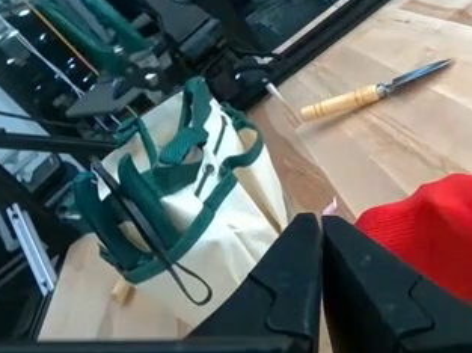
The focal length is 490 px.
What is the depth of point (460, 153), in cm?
38.4
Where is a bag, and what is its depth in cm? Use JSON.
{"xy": [190, 168], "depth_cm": 32.6}
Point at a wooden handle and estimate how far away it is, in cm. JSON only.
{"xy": [355, 100], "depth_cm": 53.3}
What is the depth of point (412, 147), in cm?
42.9
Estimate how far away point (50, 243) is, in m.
0.778
